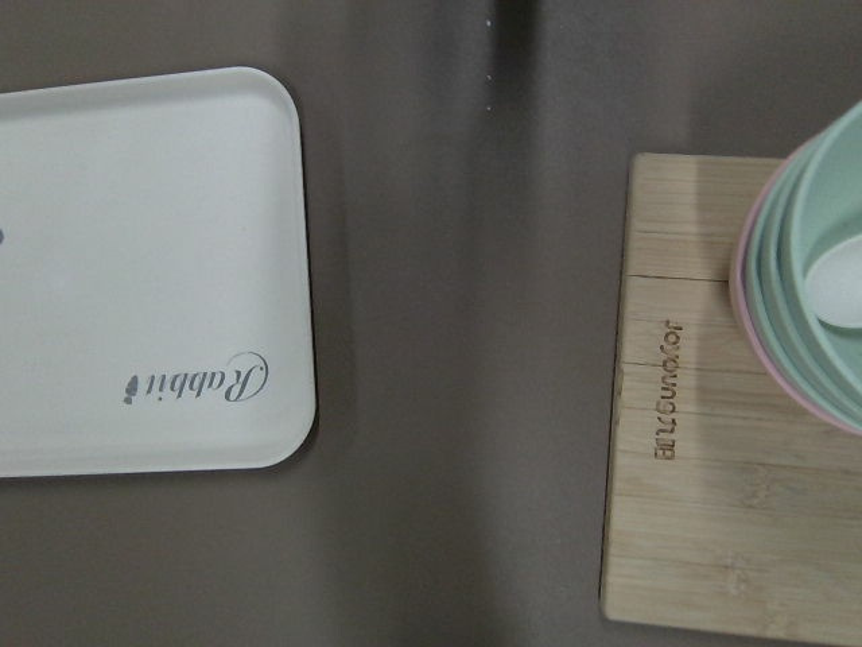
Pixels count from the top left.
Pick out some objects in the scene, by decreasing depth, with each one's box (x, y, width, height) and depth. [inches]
1. white rectangular tray: [0, 67, 315, 409]; 14.1 in
2. wooden cutting board: [602, 155, 260, 491]; 12.3 in
3. light green bowl: [781, 104, 81, 298]; 9.9 in

